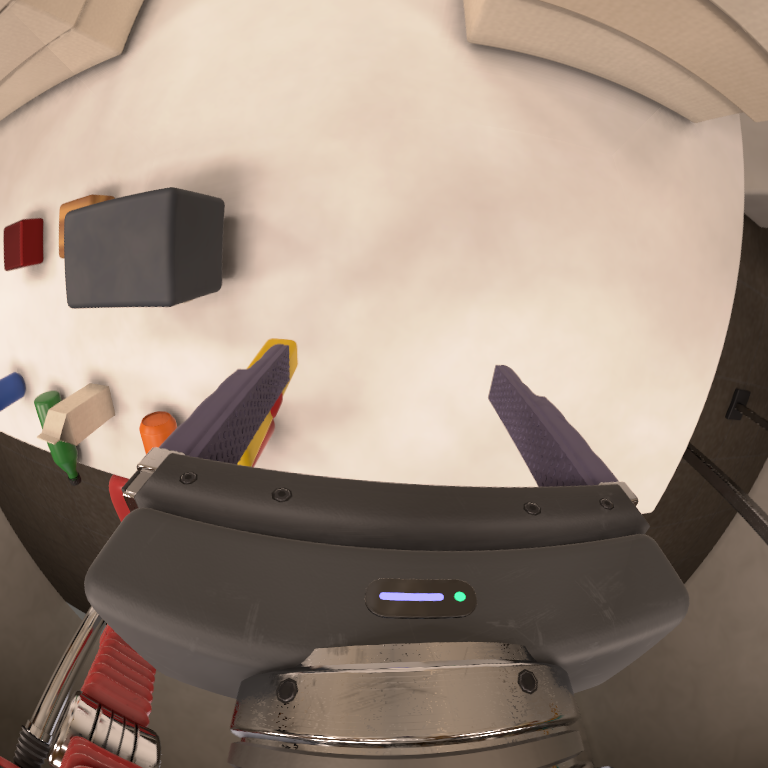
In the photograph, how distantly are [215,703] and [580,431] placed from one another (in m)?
5.939

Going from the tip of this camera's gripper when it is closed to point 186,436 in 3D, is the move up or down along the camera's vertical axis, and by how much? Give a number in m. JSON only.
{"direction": "down", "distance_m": 0.025}

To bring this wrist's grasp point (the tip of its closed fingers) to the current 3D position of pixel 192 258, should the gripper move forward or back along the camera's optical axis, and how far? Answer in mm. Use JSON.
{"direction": "forward", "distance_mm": 86}

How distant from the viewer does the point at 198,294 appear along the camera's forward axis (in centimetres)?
32.3

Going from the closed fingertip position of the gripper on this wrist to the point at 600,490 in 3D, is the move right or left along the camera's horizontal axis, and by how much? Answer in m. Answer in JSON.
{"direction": "right", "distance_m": 0.056}

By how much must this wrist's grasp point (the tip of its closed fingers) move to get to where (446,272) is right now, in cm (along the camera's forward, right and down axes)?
(19.8, 7.4, -13.3)

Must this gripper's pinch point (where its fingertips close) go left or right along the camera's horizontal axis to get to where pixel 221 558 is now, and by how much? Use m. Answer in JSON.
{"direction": "left", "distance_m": 0.034}

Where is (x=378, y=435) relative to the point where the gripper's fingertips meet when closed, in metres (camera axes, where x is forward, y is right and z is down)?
(0.287, -0.013, 0.083)

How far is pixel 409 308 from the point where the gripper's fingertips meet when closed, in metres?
0.236

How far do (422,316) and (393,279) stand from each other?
2.39 inches

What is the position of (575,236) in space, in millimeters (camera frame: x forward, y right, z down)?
(379, 261, -201)

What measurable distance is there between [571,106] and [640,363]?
0.413 meters

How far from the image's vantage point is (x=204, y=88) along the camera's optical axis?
296mm

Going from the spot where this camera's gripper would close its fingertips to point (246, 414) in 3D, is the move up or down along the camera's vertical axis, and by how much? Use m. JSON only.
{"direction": "down", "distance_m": 0.020}

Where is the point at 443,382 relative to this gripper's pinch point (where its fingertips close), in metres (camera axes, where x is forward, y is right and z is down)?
(0.255, 0.077, 0.005)

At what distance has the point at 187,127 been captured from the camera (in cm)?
31.9

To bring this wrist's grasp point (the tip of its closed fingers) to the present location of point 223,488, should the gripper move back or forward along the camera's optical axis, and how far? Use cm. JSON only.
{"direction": "back", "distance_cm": 13.9}

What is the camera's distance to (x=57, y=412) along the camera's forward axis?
0.362m

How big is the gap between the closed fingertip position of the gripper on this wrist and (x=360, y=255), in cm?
24.7

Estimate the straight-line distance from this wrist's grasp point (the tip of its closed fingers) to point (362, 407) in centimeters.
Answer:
27.5
